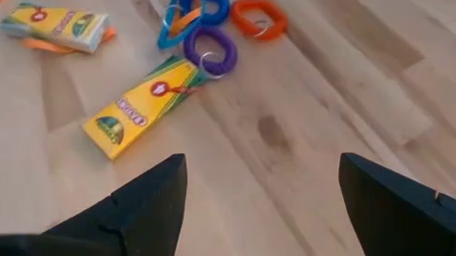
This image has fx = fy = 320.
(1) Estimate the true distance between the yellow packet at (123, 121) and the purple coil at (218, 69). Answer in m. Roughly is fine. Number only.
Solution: 0.09
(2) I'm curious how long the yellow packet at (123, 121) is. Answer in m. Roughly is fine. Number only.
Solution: 0.10
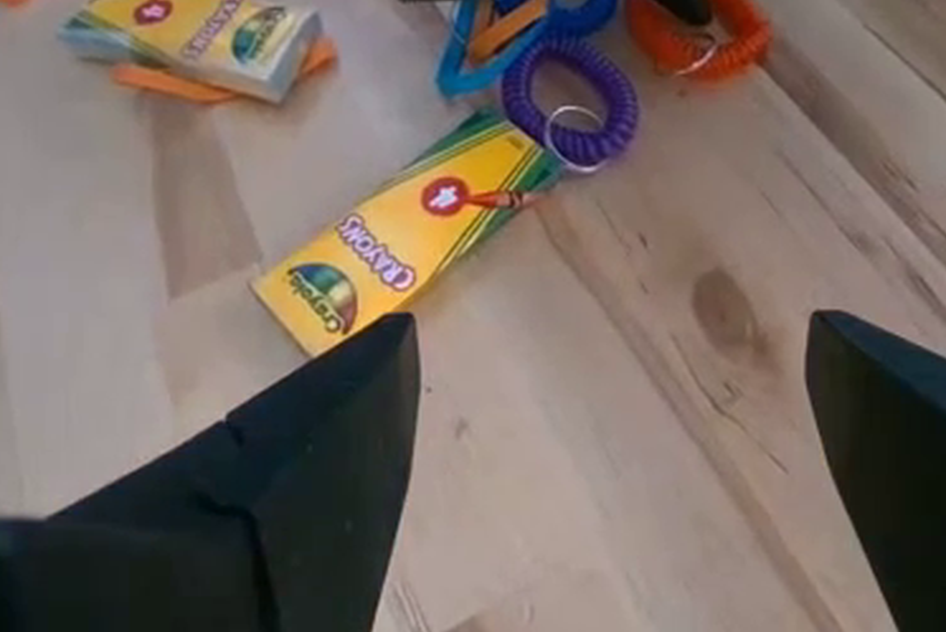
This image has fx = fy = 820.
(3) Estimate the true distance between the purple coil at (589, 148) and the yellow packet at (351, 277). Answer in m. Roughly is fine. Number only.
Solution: 0.09
